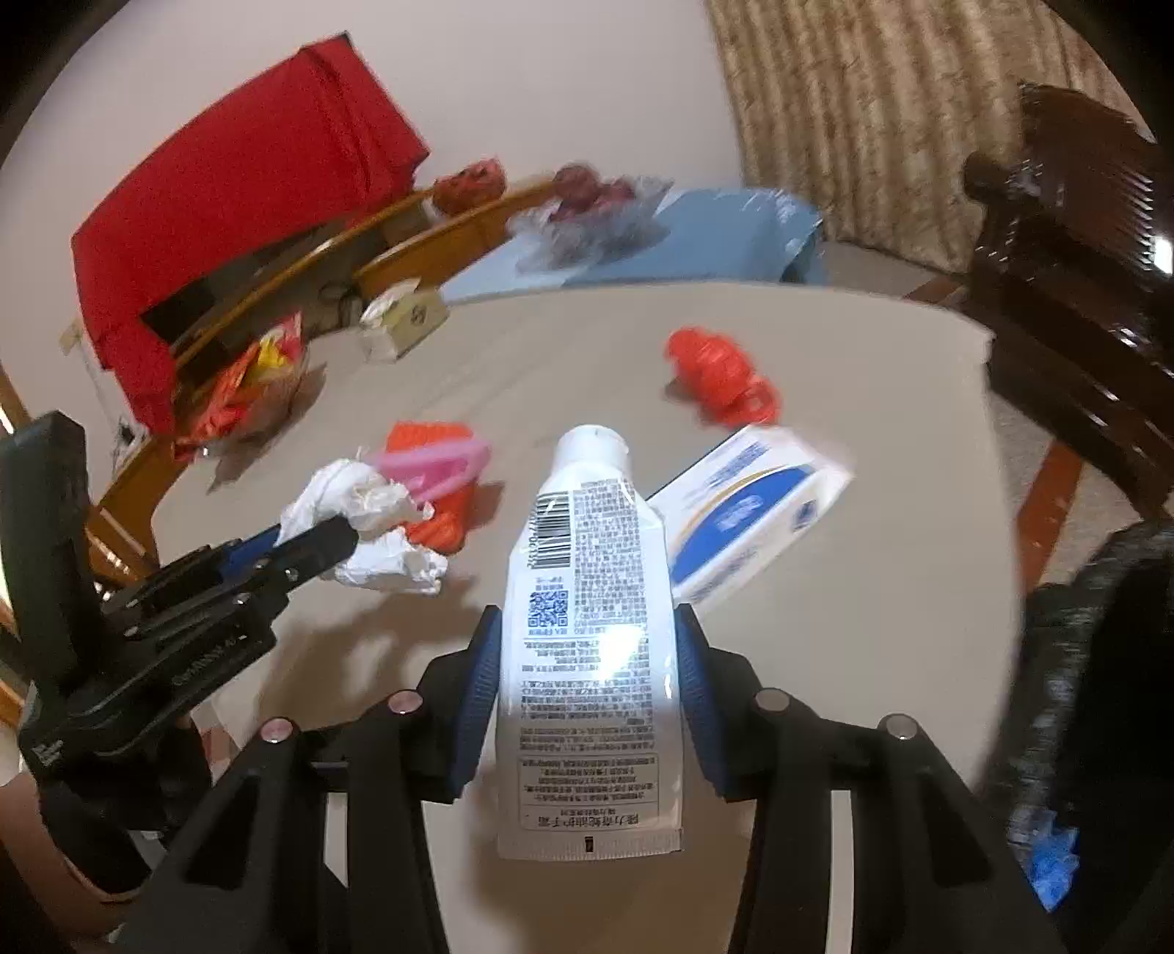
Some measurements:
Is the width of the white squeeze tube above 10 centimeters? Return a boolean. false
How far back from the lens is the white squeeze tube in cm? 9.8 centimeters
